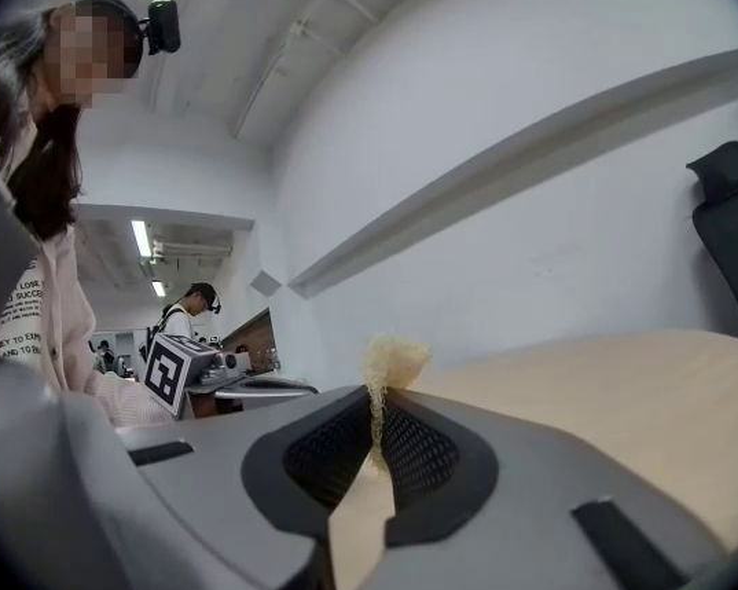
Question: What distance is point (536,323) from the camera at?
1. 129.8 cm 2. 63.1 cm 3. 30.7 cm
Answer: 2.

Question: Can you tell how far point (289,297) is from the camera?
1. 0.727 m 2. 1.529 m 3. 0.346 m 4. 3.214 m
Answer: 2.

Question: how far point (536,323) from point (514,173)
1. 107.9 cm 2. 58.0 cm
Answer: 2.

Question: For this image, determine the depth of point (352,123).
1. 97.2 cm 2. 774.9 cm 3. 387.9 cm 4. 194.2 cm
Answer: 1.

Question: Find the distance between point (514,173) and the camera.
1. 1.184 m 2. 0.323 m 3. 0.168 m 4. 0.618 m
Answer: 4.

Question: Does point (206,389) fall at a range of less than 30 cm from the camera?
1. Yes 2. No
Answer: 1.

